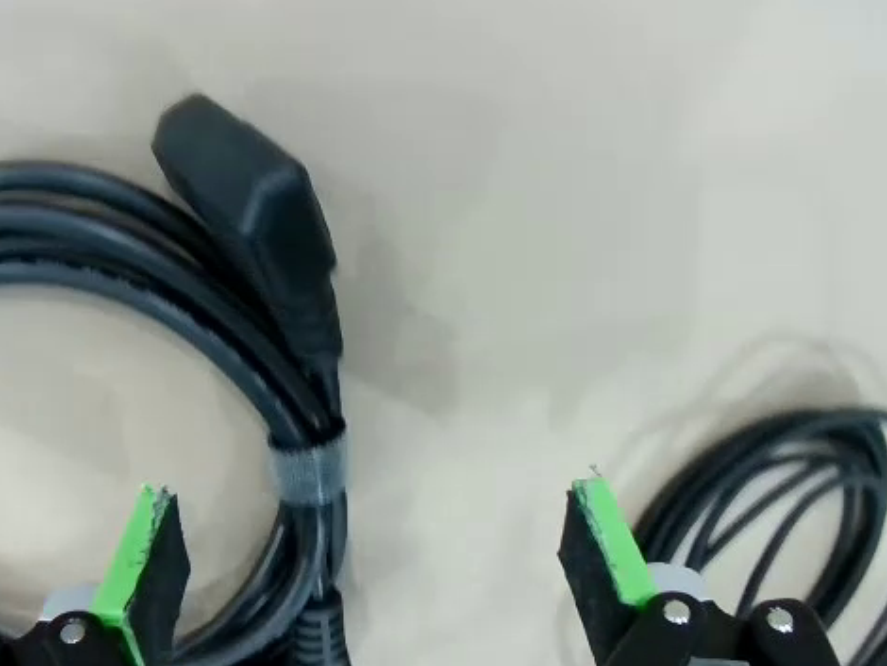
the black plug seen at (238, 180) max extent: 5.1 cm
